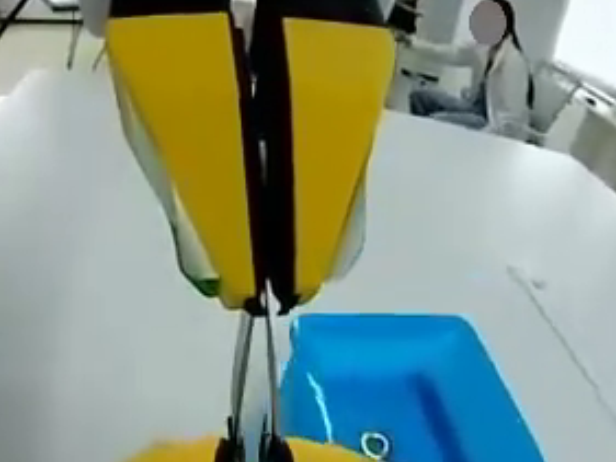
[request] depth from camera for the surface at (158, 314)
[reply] 294 mm
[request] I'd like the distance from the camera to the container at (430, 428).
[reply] 271 mm
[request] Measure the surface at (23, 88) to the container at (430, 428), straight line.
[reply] 646 mm
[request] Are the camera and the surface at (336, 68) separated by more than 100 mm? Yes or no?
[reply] no
